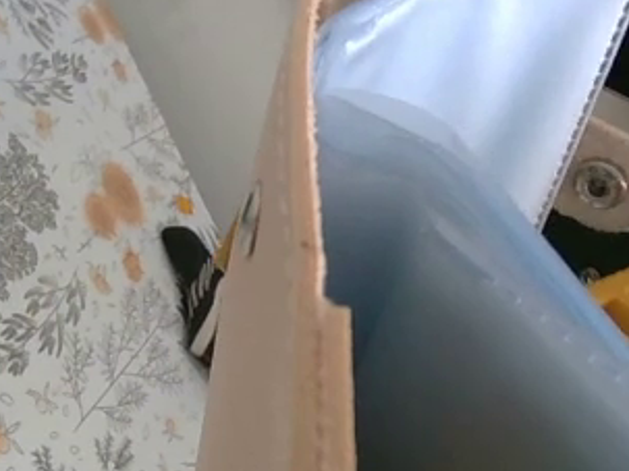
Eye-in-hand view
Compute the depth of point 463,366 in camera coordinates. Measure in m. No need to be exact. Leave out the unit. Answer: 0.07
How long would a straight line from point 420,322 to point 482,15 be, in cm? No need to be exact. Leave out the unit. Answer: 5
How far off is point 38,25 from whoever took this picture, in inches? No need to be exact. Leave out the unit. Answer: 21
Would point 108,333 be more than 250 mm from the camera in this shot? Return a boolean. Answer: true
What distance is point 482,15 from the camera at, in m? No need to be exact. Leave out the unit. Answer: 0.11
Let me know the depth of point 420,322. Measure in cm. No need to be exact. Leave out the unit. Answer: 8
